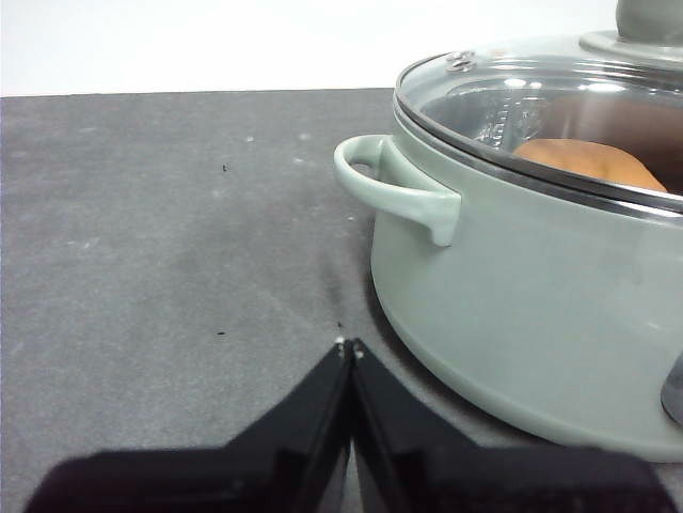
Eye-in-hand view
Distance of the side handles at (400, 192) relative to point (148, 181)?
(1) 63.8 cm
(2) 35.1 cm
2
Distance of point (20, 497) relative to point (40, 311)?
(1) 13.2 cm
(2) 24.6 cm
1
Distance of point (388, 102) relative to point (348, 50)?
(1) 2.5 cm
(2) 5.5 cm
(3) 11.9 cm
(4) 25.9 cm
3
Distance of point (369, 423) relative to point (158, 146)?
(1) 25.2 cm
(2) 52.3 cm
2
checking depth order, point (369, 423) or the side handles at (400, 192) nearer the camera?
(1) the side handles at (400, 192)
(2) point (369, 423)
2
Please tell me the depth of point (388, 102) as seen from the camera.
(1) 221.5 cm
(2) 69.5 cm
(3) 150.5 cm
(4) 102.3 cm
2
